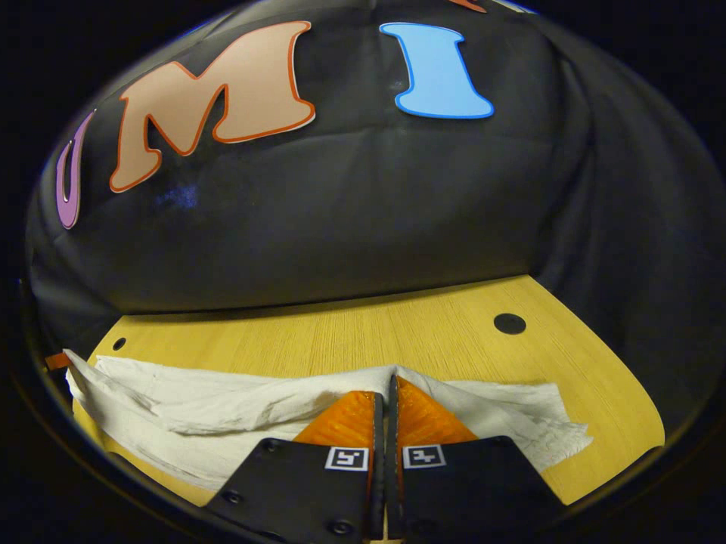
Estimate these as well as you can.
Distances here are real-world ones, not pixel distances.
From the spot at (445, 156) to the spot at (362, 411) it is 36.5cm.
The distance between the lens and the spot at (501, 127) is 28.1cm.
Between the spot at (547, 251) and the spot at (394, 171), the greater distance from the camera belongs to the spot at (547, 251).
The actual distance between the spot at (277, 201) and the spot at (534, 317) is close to 46.0cm.
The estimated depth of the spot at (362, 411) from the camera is 9.9cm.
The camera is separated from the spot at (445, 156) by 30.7cm.
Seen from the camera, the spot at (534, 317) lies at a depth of 32.9cm.
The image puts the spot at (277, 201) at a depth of 32.1cm.
